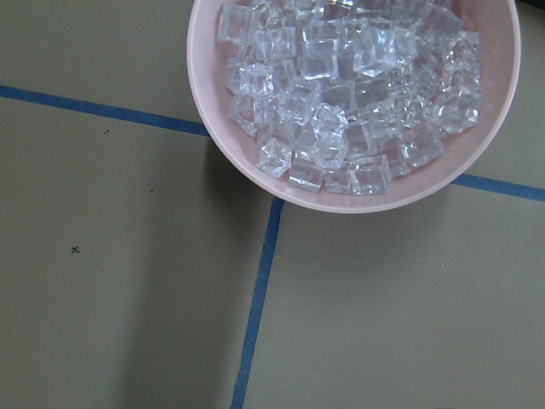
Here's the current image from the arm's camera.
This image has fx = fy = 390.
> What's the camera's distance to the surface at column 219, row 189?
Relative to the camera, the surface at column 219, row 189 sits at a depth of 0.35 metres.
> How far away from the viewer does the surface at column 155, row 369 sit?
Seen from the camera, the surface at column 155, row 369 lies at a depth of 0.35 metres.
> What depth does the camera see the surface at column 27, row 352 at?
The image puts the surface at column 27, row 352 at a depth of 0.35 metres.
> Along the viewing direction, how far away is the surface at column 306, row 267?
The z-distance from the camera to the surface at column 306, row 267 is 0.34 metres.
